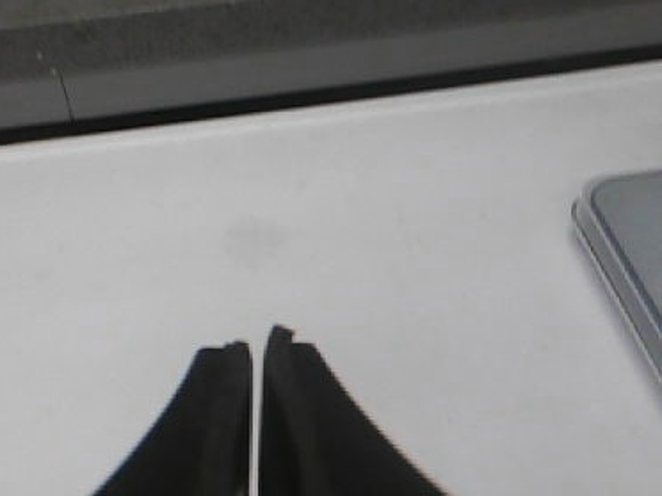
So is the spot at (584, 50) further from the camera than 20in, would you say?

Yes.

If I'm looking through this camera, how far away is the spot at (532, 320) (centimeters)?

From the lens, the spot at (532, 320) is about 49.6cm away.

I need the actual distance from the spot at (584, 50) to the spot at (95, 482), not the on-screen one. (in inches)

The distance from the spot at (584, 50) to the spot at (95, 482) is 18.1in.

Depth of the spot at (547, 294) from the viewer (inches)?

In camera coordinates, the spot at (547, 294) has a depth of 20.1in.

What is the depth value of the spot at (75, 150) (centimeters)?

The distance between the lens and the spot at (75, 150) is 61.5cm.

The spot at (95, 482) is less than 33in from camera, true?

Yes.

